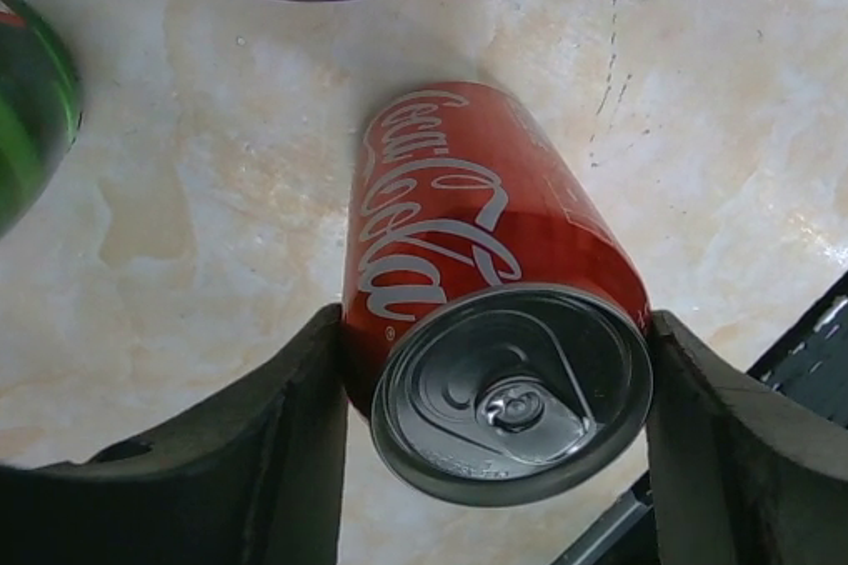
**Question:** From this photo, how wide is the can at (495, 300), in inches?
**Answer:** 2.4 in

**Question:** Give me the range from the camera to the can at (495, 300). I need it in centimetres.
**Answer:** 11.4 cm

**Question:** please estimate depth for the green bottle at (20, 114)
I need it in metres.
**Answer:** 0.151 m

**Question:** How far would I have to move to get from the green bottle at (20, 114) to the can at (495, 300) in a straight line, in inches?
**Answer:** 4.9 in

